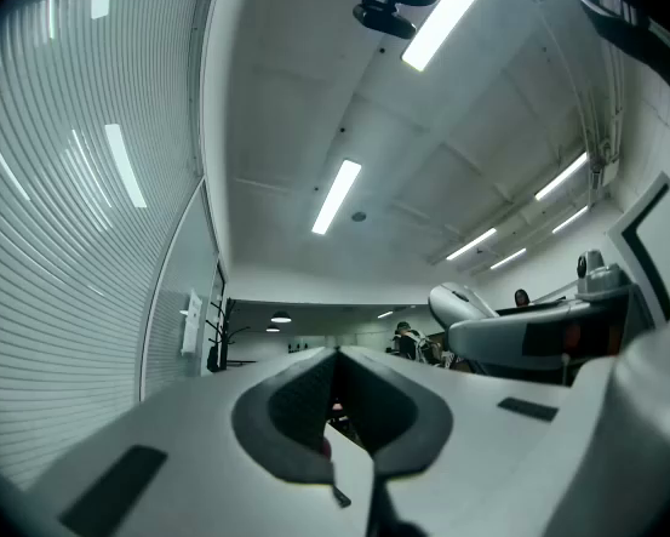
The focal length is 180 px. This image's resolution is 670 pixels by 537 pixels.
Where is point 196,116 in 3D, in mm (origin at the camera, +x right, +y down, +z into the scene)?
(-739, -801, 648)

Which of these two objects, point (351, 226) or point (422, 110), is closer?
point (422, 110)

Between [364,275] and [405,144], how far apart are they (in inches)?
100.09

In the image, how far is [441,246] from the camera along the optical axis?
178.82 inches

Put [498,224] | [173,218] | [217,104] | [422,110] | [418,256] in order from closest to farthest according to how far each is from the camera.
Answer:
[173,218]
[217,104]
[422,110]
[498,224]
[418,256]

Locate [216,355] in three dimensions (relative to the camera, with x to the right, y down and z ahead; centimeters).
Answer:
(-93.5, 70.4, 123.3)

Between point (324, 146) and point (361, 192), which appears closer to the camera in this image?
point (324, 146)

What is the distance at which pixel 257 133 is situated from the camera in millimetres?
1783

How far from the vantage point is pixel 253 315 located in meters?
5.299

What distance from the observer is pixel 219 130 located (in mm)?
1128

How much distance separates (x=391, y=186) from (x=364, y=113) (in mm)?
1287

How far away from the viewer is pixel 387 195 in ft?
9.688

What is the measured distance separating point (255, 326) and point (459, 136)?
6.453m

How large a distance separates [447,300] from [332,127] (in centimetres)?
242.1

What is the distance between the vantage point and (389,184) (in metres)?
2.747

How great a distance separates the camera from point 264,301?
9.438 ft

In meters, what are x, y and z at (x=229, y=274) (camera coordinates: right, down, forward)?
(-1.693, 0.111, 2.704)

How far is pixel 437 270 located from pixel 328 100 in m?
4.900

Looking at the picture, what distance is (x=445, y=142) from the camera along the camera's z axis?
2064 millimetres

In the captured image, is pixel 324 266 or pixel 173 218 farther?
pixel 324 266

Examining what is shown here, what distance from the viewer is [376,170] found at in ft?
8.166

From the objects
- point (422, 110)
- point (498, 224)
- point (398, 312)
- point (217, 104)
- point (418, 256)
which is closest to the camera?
point (217, 104)

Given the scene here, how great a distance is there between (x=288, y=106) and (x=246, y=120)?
0.526 m
